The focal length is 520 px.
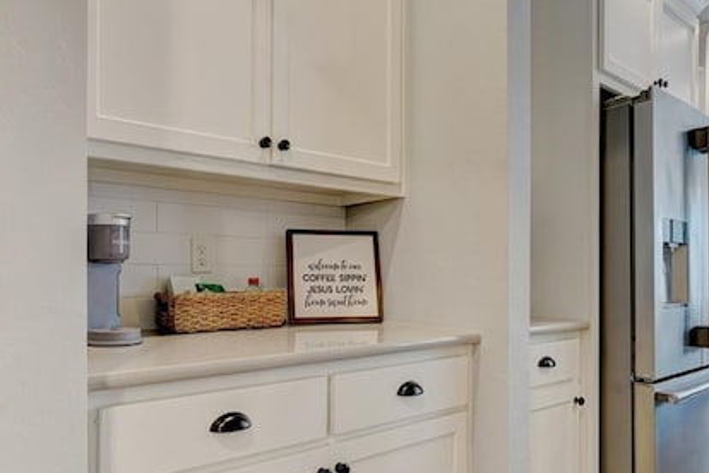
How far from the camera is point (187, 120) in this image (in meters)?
1.37

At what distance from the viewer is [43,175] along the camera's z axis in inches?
32.0

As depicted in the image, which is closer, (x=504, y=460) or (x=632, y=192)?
(x=504, y=460)

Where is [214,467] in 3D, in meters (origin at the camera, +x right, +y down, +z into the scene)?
(-0.29, 0.47, 1.01)

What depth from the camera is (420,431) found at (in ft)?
4.60

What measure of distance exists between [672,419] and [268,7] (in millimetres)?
1981

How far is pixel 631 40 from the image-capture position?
88.9 inches

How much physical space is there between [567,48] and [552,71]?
3.5 inches

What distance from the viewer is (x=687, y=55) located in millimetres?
2715

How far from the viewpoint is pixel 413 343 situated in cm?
138

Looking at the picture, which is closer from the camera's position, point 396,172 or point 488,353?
point 488,353

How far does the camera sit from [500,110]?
1551 mm

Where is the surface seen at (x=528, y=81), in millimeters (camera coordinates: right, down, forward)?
(505, -449, 1627)

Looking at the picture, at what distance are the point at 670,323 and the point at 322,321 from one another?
4.23 ft

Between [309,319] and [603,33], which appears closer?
[309,319]

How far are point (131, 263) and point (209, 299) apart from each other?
0.89 feet

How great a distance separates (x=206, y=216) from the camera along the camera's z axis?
170cm

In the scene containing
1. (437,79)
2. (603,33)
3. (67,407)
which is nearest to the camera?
(67,407)

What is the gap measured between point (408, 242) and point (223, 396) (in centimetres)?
94

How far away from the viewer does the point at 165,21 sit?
4.39 feet

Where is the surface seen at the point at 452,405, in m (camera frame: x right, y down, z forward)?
(0.28, 0.49, 1.49)

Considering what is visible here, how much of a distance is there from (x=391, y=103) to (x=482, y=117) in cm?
34

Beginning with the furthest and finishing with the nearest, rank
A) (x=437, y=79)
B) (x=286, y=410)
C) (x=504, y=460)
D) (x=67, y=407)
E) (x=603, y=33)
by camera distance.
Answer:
(x=603, y=33) > (x=437, y=79) > (x=504, y=460) > (x=286, y=410) > (x=67, y=407)
